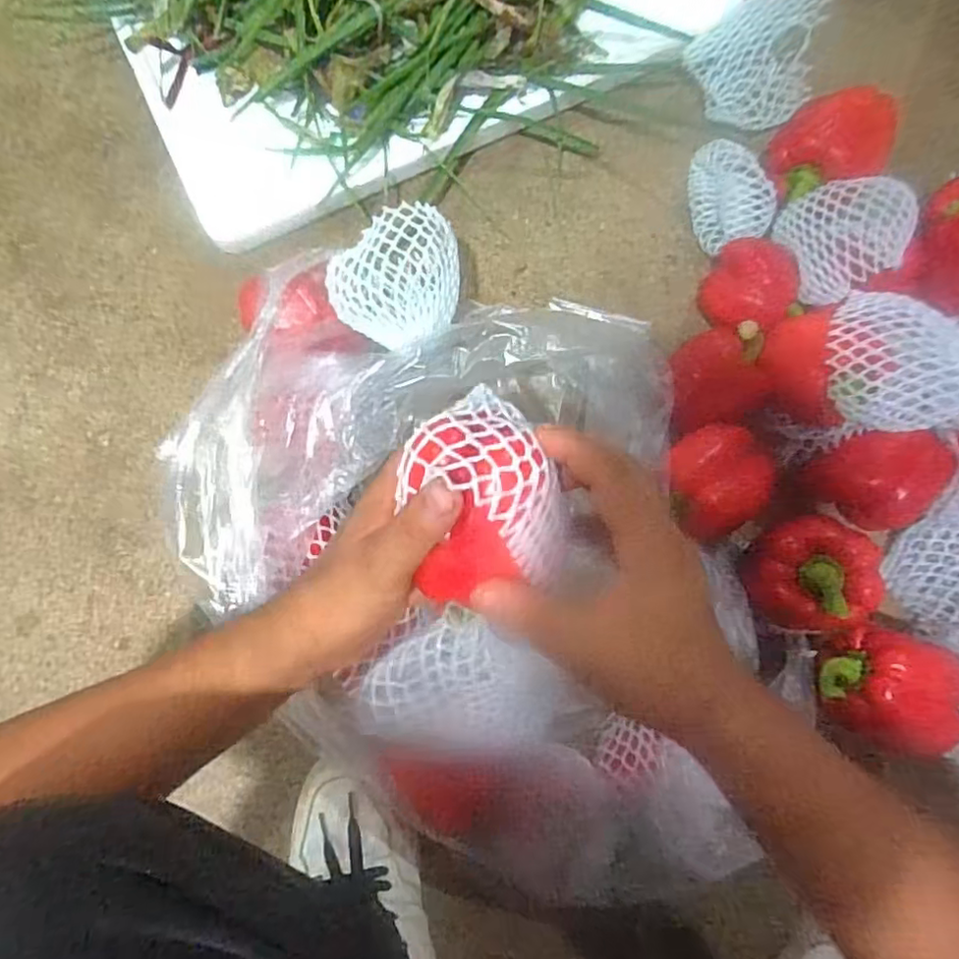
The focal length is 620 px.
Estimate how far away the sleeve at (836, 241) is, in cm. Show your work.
Opposite edges: (795, 260), (917, 195)
Actual span ≈ 11.6 cm
Span in pixels = √((917 − 795)² + (260 − 195)²) = 138 px
Distance = focal length × actual span / span in pixels = 620 × 11.6 / 138 = 52.1 cm
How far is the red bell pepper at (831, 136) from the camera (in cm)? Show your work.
Opposite edges: (764, 160), (899, 119)
Actual span ≈ 12.4 cm
Span in pixels = √((899 − 764)² + (160 − 119)²) = 141 px
Distance = focal length × actual span / span in pixels = 620 × 12.4 / 141 = 54.5 cm
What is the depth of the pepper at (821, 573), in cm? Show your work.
Opposite edges: (740, 573), (881, 573)
Actual span ≈ 12.0 cm
Span in pixels = 881 − 740 = 141 px
Distance = focal length × actual span / span in pixels = 620 × 12.0 / 141 = 52.8 cm
